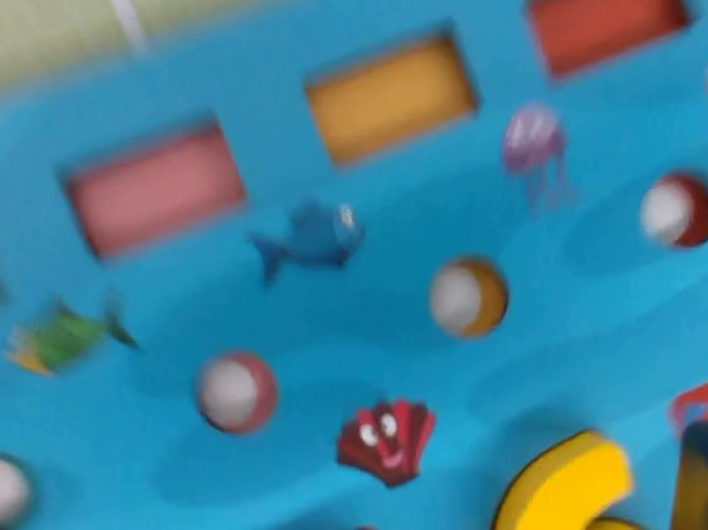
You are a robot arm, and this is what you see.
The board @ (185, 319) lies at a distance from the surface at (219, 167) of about 24 millimetres.
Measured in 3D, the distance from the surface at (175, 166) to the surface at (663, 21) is 79 millimetres.
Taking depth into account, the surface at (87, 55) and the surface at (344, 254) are 49 millimetres apart.
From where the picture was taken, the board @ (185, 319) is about 146 millimetres away.
